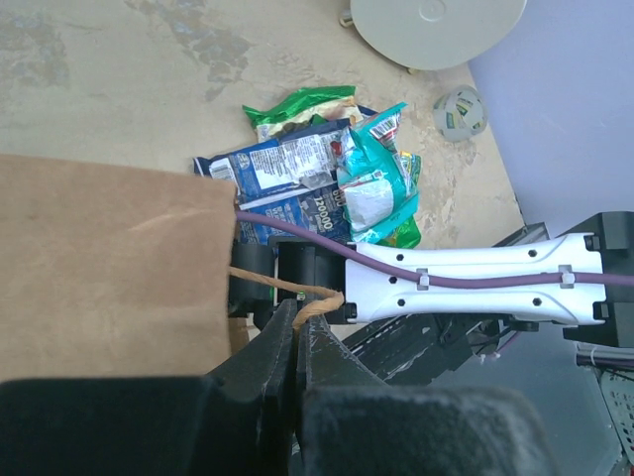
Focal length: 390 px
When the surface at (87,16) and the surface at (421,126) are compared by distance to the camera, the closer is the surface at (87,16).
When the surface at (574,228) and the surface at (345,182) are compared by distance to the camera, the closer is the surface at (574,228).
In terms of distance to the camera, between the surface at (264,211) and the surface at (318,51) the larger belongs to the surface at (318,51).
Looking through the camera, the surface at (392,261) is about 29.2 cm away.
